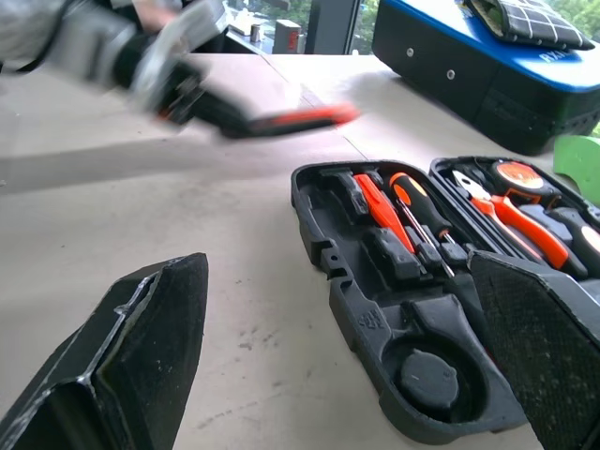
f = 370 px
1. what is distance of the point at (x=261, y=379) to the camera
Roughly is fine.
0.21 meters.
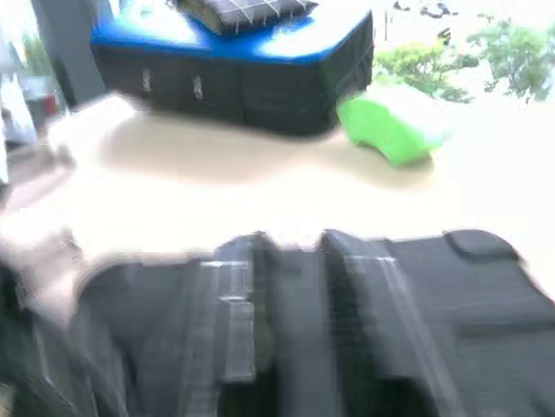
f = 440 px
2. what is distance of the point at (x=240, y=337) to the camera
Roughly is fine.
0.06 meters.
